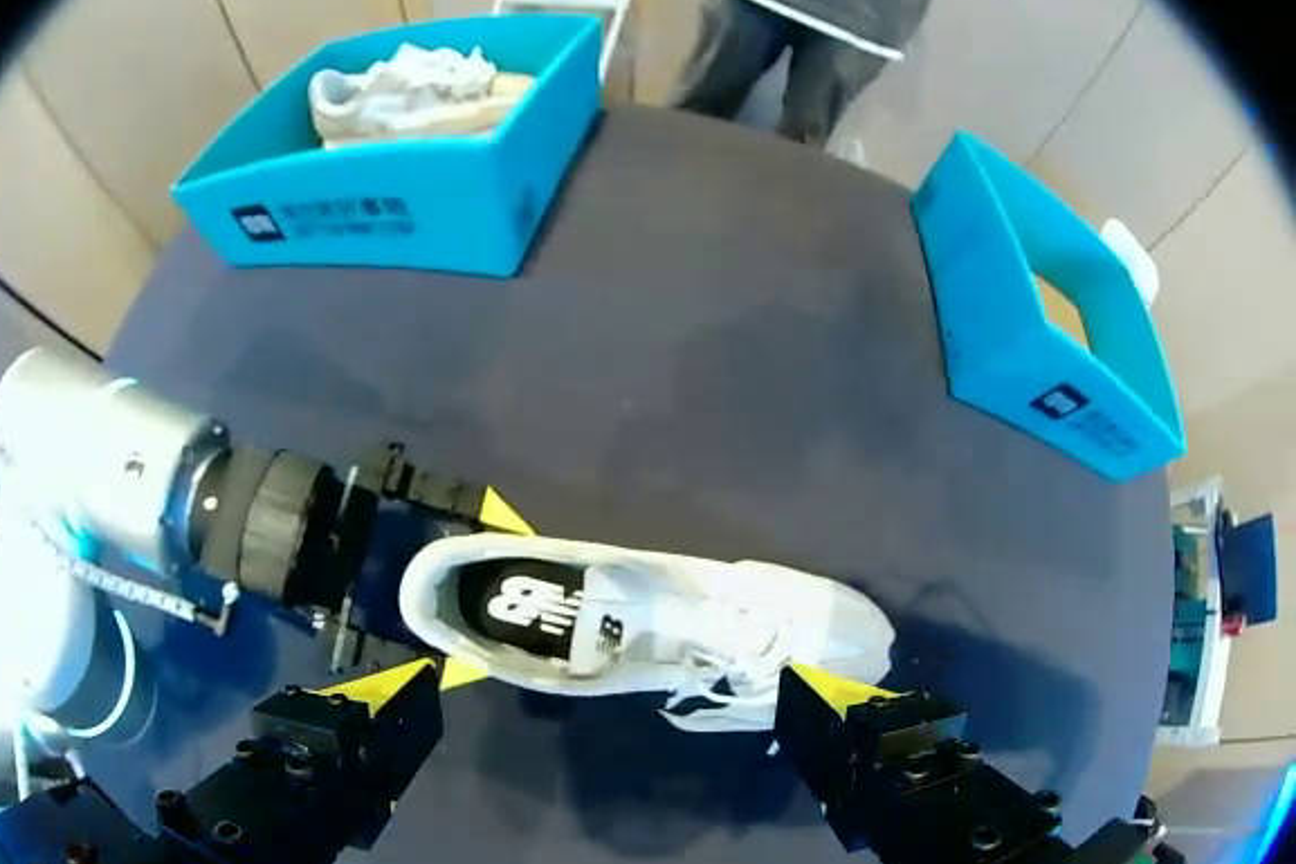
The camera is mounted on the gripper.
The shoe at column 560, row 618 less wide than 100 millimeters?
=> yes
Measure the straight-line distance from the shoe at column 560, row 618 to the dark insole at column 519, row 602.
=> 25 millimeters
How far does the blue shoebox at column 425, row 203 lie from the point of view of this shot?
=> 278 millimeters
